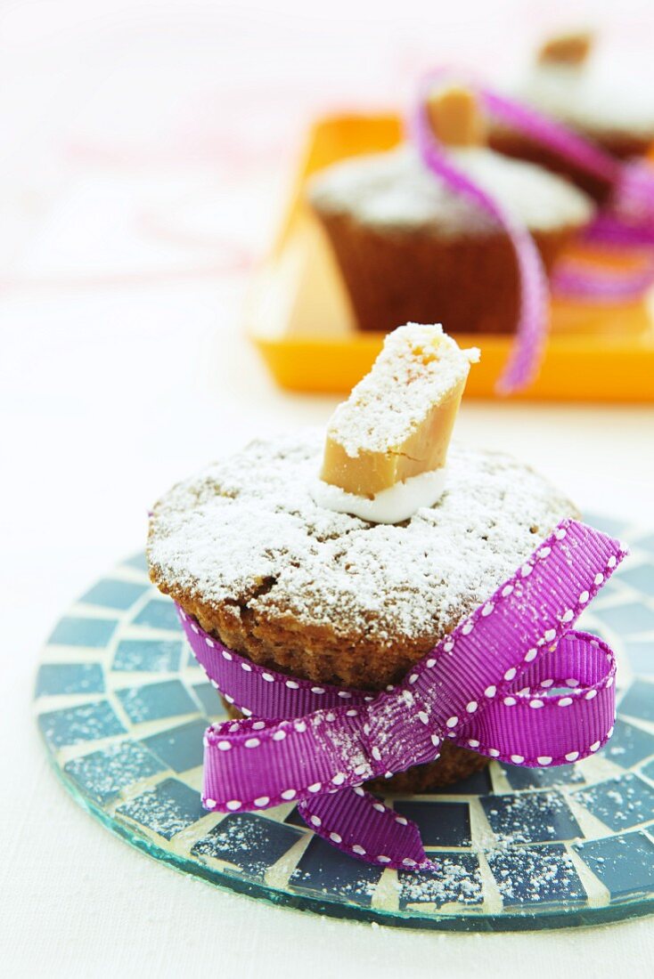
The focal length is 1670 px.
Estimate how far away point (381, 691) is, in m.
0.273
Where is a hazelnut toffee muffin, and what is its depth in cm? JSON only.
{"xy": [347, 560], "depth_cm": 27.5}
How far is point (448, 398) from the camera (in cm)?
27.5
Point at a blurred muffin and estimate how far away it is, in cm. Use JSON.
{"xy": [440, 228], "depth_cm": 45.0}
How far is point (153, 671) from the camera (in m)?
0.311
